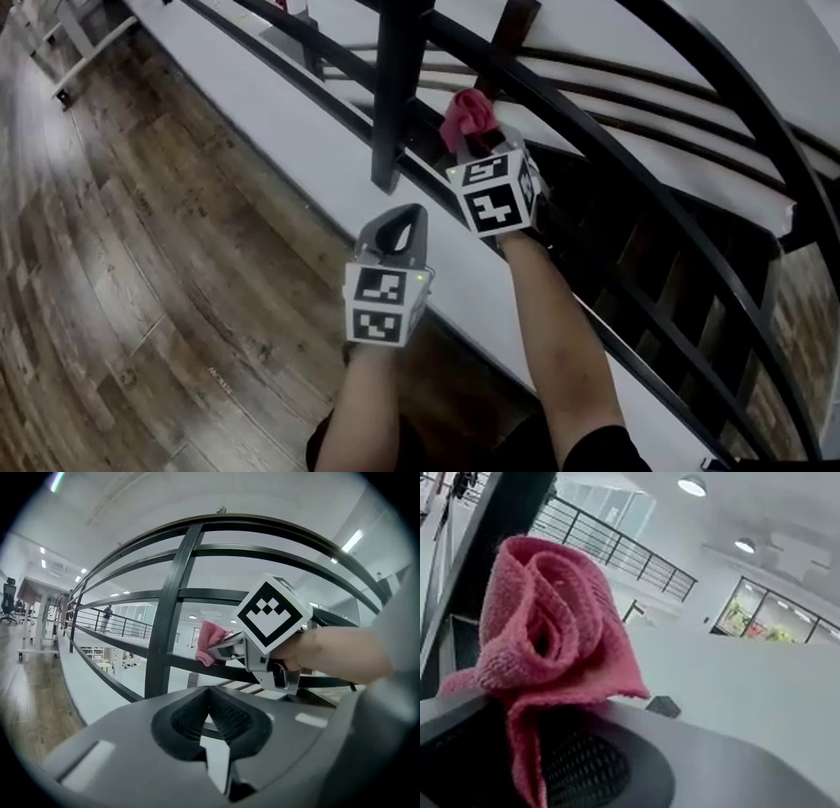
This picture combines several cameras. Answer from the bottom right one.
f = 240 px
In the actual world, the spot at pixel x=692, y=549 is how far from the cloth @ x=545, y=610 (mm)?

roughly 7166mm

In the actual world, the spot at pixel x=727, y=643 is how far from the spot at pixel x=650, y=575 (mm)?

roughly 4841mm

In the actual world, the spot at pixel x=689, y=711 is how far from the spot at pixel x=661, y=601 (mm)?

roughly 5292mm

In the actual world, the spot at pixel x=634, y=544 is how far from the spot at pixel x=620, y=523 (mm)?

roughly 837mm

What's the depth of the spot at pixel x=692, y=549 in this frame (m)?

The camera is 6.609m from the spot at pixel x=692, y=549.

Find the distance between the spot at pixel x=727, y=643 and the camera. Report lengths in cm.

About 135.2cm.

